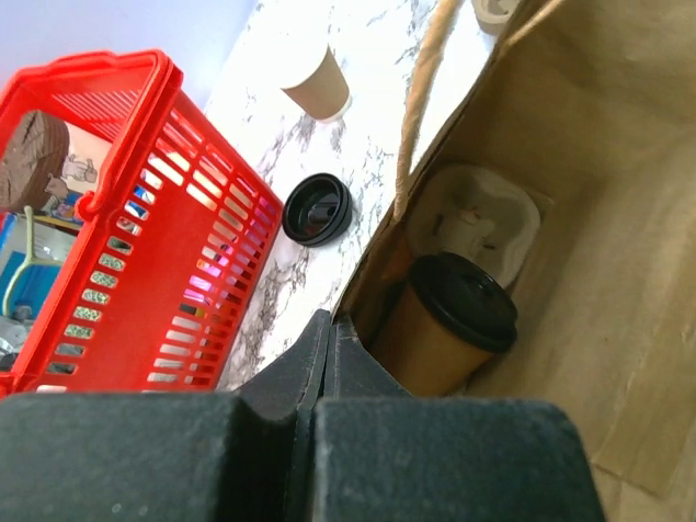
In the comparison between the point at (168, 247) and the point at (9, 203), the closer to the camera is the point at (168, 247).
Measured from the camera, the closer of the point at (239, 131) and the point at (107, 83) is the point at (107, 83).
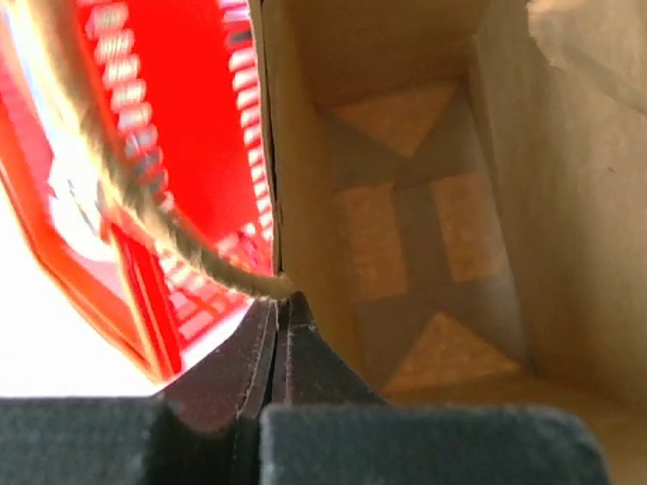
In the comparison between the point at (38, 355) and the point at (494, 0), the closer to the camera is the point at (494, 0).
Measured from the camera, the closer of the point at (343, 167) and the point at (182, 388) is the point at (182, 388).
